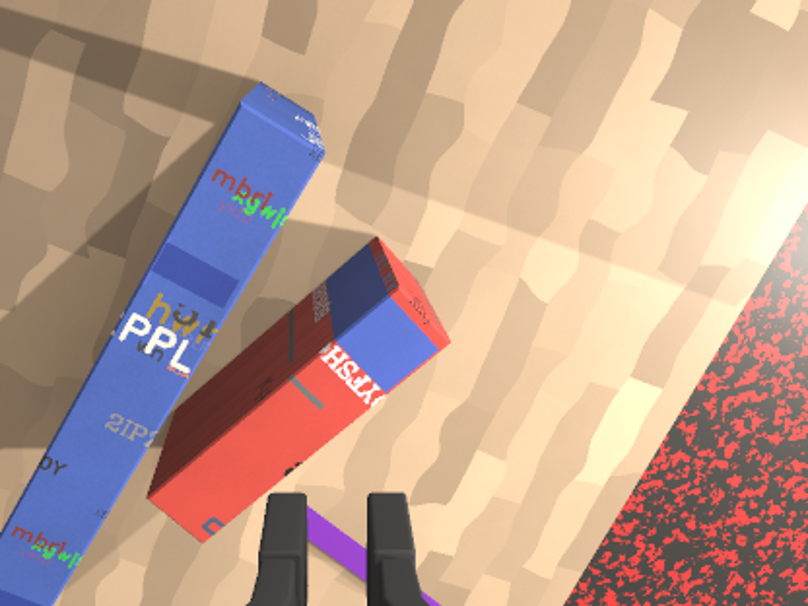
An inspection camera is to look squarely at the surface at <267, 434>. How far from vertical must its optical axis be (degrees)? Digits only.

0

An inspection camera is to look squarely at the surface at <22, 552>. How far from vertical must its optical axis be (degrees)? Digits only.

0

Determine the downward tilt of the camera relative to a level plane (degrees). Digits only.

68

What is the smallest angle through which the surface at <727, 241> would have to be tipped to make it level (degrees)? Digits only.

0

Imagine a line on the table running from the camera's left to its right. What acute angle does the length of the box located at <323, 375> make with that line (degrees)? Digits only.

40

